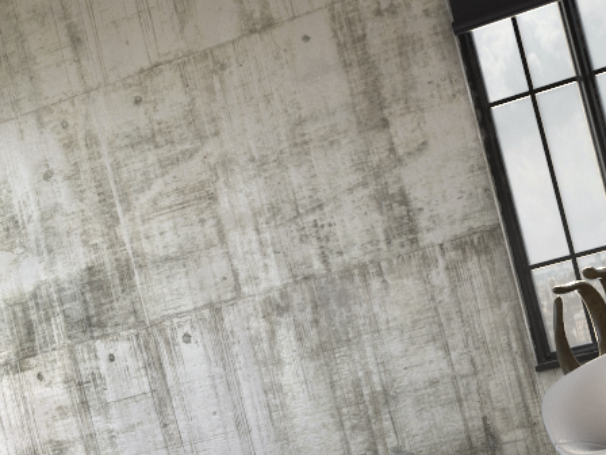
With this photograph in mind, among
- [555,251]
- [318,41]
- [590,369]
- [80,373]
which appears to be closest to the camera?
[590,369]

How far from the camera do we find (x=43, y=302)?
854 centimetres

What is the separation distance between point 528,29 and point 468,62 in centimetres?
41

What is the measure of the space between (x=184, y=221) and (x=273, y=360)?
1.13m

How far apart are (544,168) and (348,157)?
4.10ft

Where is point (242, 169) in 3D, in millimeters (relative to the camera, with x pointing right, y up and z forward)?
(-393, 374, 7990)

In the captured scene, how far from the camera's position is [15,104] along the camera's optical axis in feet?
28.5

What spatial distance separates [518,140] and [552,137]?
21 centimetres

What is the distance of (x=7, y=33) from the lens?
8.71 m

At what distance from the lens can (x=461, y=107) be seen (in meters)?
7.44

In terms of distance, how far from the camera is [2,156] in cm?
871

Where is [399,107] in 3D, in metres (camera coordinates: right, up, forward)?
(0.61, 0.75, 7.59)

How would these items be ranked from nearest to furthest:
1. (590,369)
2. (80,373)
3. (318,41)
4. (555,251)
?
(590,369) → (555,251) → (318,41) → (80,373)

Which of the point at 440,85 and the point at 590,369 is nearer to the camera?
the point at 590,369

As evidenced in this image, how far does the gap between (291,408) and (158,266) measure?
4.41ft

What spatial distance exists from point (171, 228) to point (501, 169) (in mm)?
2274

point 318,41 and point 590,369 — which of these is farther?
point 318,41

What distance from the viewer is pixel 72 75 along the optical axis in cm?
850

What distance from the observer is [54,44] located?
28.1 ft

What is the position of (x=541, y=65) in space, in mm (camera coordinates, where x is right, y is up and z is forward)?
(1461, 984, 7370)

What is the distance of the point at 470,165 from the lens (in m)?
7.41

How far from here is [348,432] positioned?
7651mm

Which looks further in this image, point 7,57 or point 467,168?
point 7,57
